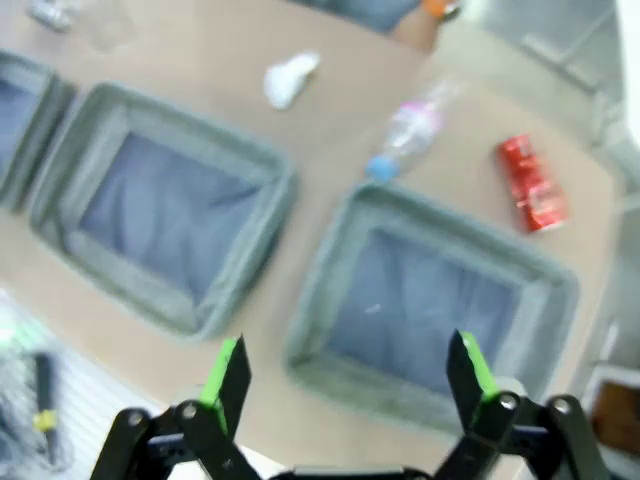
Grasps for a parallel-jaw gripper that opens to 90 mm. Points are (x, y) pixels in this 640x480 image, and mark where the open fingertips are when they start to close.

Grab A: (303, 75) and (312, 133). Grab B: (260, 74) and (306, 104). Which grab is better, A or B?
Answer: B

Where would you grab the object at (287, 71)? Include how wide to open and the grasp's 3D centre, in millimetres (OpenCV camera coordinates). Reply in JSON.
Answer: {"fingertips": [[269, 71], [310, 89]], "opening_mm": 63, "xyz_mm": [-38, -221, 443]}

